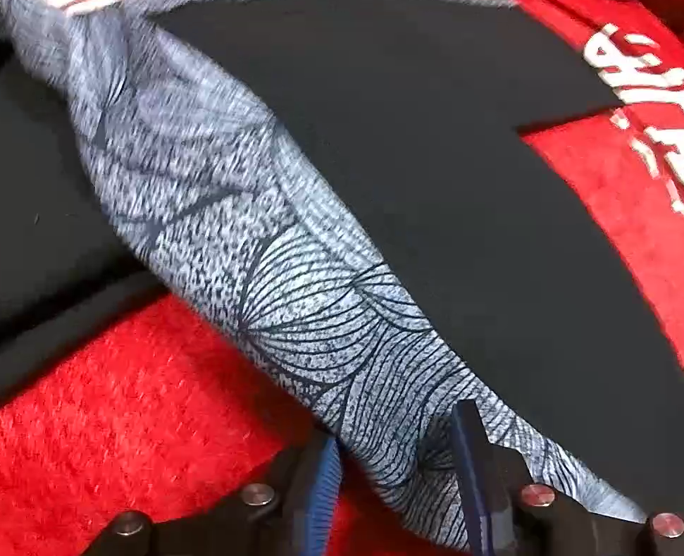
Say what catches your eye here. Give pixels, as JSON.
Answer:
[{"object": "grey-blue patterned band", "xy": [269, 242]}]

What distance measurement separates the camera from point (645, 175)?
0.251 meters

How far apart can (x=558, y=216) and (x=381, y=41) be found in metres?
0.117

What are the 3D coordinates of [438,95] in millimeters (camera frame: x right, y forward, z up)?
(40, 176, 81)

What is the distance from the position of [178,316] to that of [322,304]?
0.050 m

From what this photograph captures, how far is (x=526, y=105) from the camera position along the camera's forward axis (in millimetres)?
205

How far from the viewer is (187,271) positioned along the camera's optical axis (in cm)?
11.2

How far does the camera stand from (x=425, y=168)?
15.1cm

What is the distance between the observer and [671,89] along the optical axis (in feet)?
1.201

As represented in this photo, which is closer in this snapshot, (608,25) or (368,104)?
(368,104)

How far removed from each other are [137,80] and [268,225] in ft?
0.239

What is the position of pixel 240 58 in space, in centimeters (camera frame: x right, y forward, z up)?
(-4.2, 15.4, 8.7)

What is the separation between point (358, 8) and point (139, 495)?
0.770ft

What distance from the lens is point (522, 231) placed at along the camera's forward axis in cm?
15.4

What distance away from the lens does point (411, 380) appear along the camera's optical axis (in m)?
0.116

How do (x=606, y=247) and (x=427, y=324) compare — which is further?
(x=606, y=247)

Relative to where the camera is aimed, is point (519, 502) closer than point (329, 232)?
Yes

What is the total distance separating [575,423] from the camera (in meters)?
0.130
